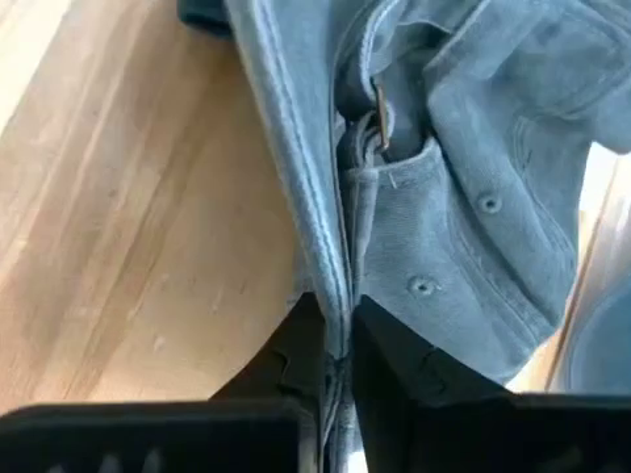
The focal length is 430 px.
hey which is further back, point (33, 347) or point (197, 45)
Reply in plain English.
Point (197, 45) lies farther out.

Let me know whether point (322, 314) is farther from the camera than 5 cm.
Yes

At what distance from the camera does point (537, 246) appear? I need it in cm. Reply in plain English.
Roughly 15.9 cm from the viewpoint.

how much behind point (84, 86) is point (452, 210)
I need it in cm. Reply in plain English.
It's 2.3 cm deeper.

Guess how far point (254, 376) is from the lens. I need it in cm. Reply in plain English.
About 6.4 cm from the camera.

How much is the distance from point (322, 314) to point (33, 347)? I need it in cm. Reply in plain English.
That's roughly 9.0 cm.

